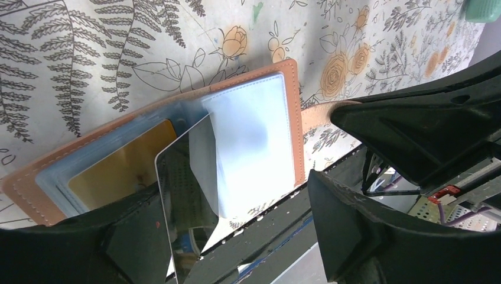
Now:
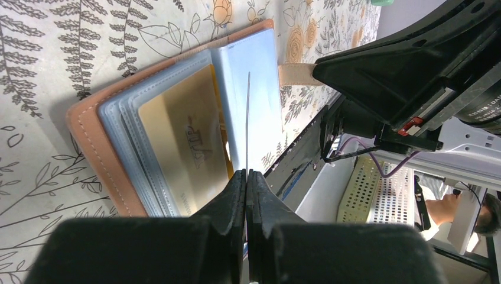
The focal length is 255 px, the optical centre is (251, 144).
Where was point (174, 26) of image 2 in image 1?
[173, 62]
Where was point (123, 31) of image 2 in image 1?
[115, 69]
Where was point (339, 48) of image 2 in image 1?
[405, 72]
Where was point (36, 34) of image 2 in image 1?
[30, 76]
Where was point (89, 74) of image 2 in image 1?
[79, 108]
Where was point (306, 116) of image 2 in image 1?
[345, 145]
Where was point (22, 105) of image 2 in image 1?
[15, 132]
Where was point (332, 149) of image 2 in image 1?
[379, 182]
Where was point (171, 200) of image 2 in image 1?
hidden
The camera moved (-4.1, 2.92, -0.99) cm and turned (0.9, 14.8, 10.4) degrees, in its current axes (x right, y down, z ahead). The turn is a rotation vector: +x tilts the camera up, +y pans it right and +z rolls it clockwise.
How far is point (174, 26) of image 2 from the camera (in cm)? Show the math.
Same point in image 1: (173, 62)
Lens distortion: small
Corrected for the turn = (173, 62) rotated by (-0.9, -14.8, -10.4) degrees = (78, 80)
Disparity in x = 78 − 174 = -96 px
Pixels from centre = 78 − 251 = -173 px
Depth = (focal length × move right − pixels from centre × move ahead) ÷ disparity = (255 × (-4.1) − (-173) × (-0.99)) ÷ (-96) = (-1045.5 − 171.27) ÷ (-96) = -1216.77 ÷ (-96) = 12.7 cm
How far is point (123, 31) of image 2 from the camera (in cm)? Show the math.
Same point in image 1: (115, 69)
Lens distortion: small
Corrected for the turn = (115, 69) rotated by (-0.9, -14.8, -10.4) degrees = (1, 96)
Disparity in x = 1 − 123 = -122 px
Pixels from centre = 1 − 251 = -250 px
Depth = (focal length × move right − pixels from centre × move ahead) ÷ disparity = (255 × (-4.1) − (-250) × (-0.99)) ÷ (-122) = (-1045.5 − 247.5) ÷ (-122) = -1293 ÷ (-122) = 10.6 cm
